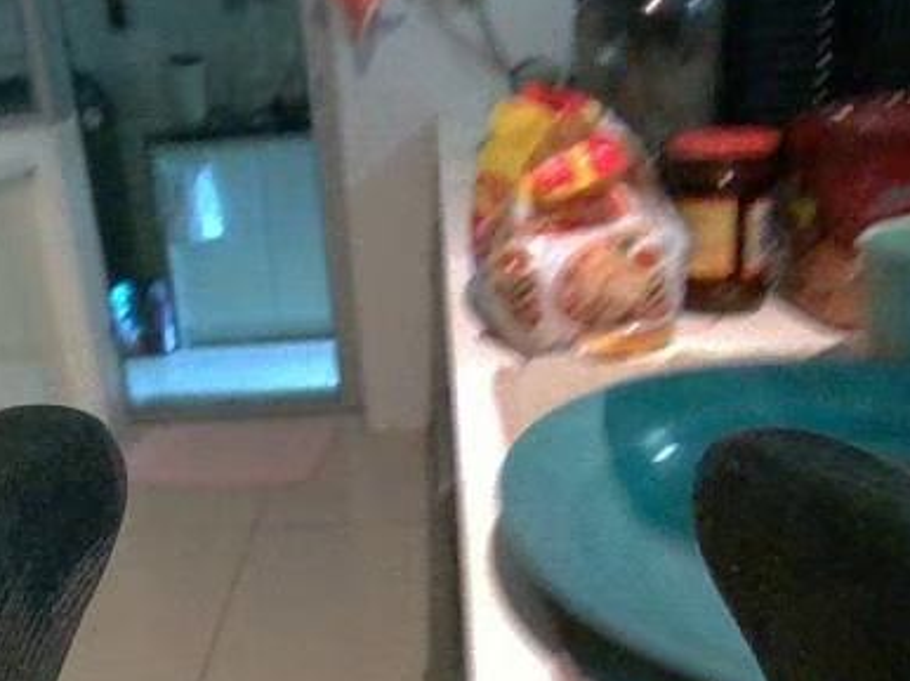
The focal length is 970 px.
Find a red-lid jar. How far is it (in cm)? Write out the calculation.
Pixel: (720, 173)
Edges: (716, 309), (723, 128)
Size in pixels = √((723 - 716)² + (309 - 128)²) = 181 px
Actual size ≈ 11.2 cm
Depth = focal length × actual size / size in pixels = 970 × 11.2 / 181 = 60.0 cm
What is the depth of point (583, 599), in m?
0.272
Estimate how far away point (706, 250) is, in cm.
58.8
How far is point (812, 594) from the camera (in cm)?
8.1
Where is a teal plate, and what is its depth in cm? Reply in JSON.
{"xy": [595, 486], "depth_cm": 35.4}
